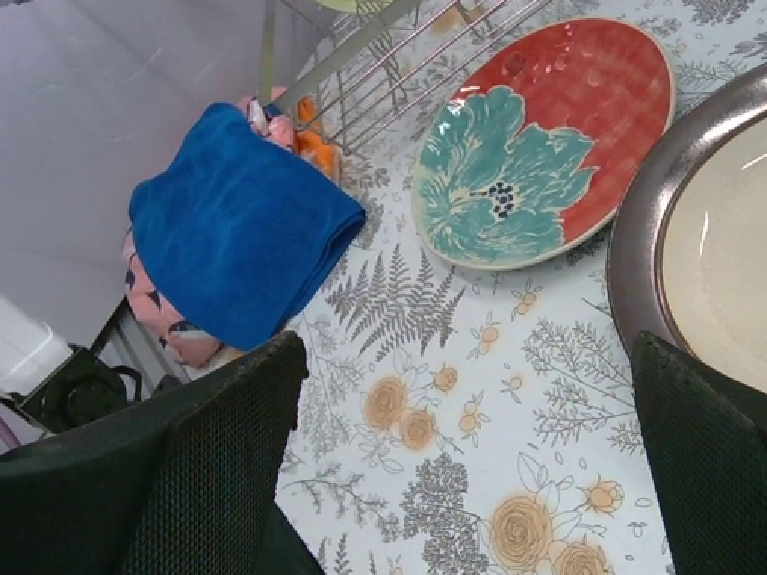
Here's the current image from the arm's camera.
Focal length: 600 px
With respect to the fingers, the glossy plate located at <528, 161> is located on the right.
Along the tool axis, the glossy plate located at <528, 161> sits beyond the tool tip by 27cm.
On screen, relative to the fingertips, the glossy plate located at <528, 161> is higher.
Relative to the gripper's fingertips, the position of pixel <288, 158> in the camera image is higher.
